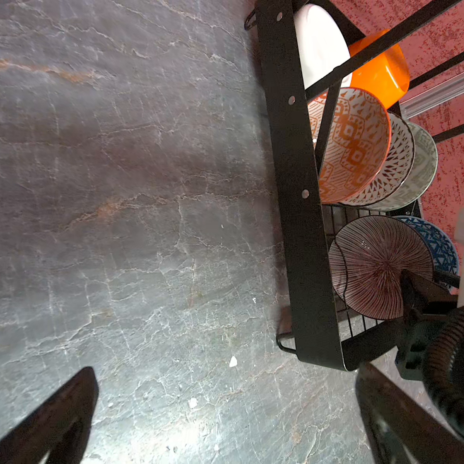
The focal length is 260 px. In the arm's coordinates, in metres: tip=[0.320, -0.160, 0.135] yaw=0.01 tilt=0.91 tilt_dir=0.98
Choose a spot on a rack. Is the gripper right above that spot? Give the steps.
Rack: at (328, 347)
Spot straight below the gripper: (122, 341)
Gap right in the picture: about 0.160 m
Gap up in the picture: about -0.011 m
Picture right, in the arm's axes = (cos(yaw), sin(yaw)) = (cos(0.01), sin(0.01)) = (1.000, 0.010)
Picture up, in the arm's axes = (-sin(yaw), cos(yaw)) = (-0.010, 1.000)
Move = gap right * picture right + gap up * picture up = 0.160 * (1.000, 0.010) + (-0.011) * (-0.010, 1.000) = (0.160, -0.009) m
Target = tip + move = (0.320, -0.160) + (0.160, -0.009) = (0.480, -0.169) m
Length of the move = sqrt(0.160^2 + (-0.009)^2) = 0.160 m
Lined up (within 0.02 m)? 0.160 >= 0.02, so no
